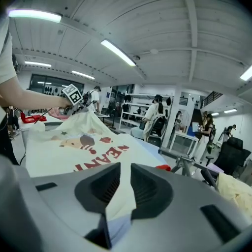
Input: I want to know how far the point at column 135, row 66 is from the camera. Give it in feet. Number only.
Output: 7.6
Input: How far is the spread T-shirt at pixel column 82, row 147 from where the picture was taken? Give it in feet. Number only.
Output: 0.8
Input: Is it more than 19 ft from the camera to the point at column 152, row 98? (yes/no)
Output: No
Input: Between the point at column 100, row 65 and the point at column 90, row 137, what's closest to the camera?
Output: point at column 90, row 137
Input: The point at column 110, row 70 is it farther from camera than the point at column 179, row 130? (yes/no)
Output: Yes
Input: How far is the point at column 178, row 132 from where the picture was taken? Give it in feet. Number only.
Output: 7.4
